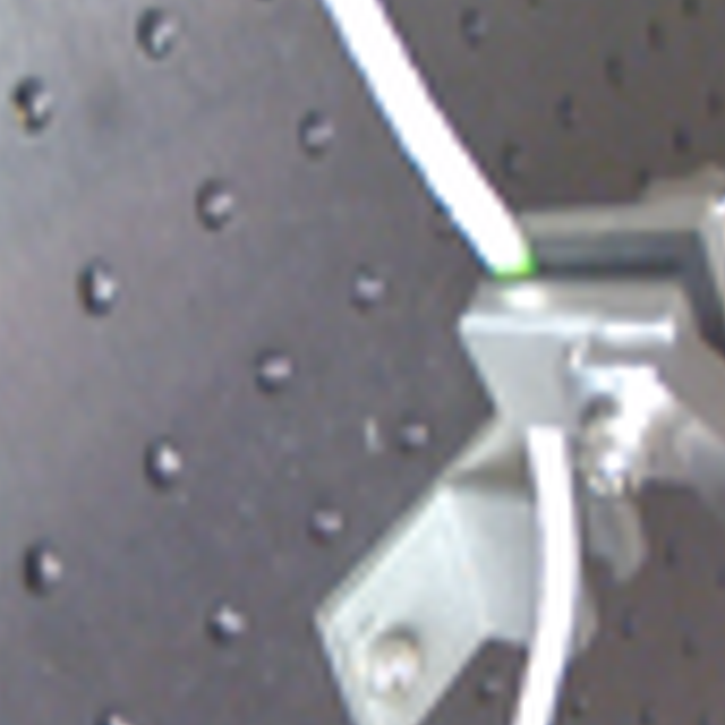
need distance the point at 89,285 to the point at 21,89
Use inches.
1.1 inches.
Let me know the depth of the point at 21,89. Use inches.
5.5 inches.
The point at 592,29 or the point at 405,661, which one's closer?
The point at 405,661.
In this image, which is closer: the point at 89,285 or the point at 626,516?
The point at 89,285.
Estimate the distance between the camera and the point at 345,430. Use inches.
6.8 inches.
Range to the point at 430,481, in inches?
7.3 inches.
